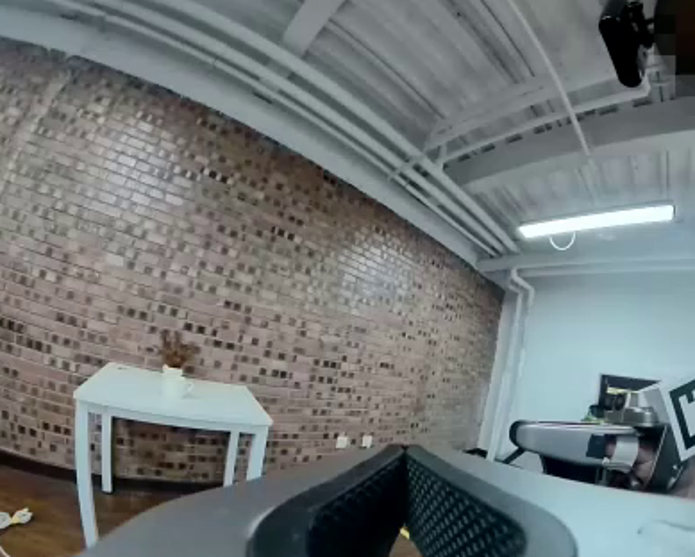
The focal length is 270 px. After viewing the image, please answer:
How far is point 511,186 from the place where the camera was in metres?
2.33

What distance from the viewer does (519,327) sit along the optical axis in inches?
108.98

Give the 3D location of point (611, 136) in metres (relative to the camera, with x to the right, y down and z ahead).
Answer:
(1.661, -1.040, 1.191)

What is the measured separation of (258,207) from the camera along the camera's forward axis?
1765 mm

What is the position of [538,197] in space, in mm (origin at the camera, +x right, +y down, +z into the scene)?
(1883, -899, 2295)

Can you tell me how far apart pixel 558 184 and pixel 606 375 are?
6.738 ft

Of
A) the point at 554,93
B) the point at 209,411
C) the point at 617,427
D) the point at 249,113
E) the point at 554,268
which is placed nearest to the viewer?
the point at 617,427

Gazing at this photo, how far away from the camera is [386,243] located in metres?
2.30

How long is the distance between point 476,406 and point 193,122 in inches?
151.78

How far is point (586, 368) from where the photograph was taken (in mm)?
2090

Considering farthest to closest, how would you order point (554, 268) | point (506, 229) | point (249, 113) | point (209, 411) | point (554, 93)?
1. point (506, 229)
2. point (554, 268)
3. point (249, 113)
4. point (554, 93)
5. point (209, 411)

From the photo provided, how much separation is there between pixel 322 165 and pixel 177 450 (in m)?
2.14

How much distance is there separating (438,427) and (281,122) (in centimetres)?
311.3

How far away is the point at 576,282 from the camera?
8.251ft

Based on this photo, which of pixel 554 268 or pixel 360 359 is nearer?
pixel 360 359

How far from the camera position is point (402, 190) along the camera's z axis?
96.32 inches

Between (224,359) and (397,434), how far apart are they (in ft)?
5.33

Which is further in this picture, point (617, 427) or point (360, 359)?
point (360, 359)

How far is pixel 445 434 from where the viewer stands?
249.8 cm

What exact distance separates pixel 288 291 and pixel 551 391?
2.94 metres

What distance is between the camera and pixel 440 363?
2529 millimetres

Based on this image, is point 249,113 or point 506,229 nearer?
point 249,113

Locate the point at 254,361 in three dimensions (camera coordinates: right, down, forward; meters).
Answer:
(-0.599, 0.508, 1.643)
